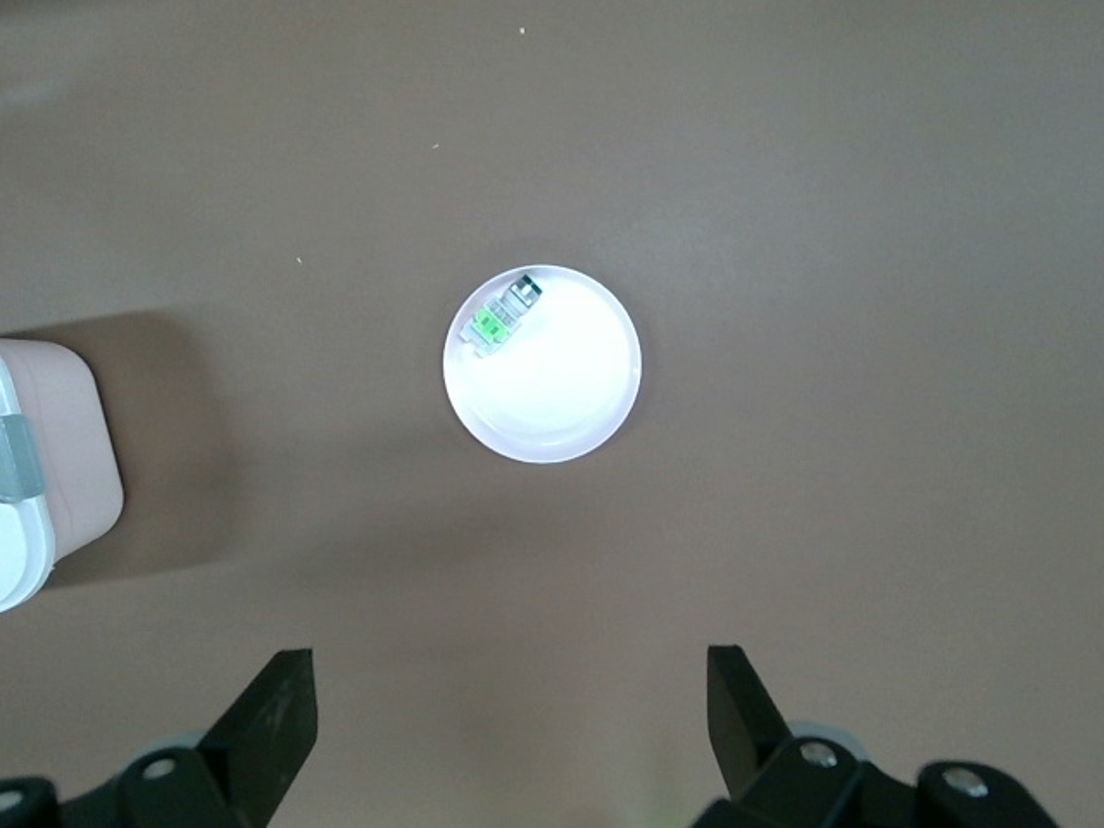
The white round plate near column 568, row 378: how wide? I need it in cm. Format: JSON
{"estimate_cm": 18.5}
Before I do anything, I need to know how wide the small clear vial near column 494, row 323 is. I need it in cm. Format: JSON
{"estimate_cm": 3.7}
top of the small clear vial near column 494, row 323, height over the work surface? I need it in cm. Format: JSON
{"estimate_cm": 2.9}
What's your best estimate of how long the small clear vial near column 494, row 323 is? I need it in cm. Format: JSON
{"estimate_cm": 7.7}
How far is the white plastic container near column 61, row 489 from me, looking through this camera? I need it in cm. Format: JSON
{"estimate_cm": 56.2}
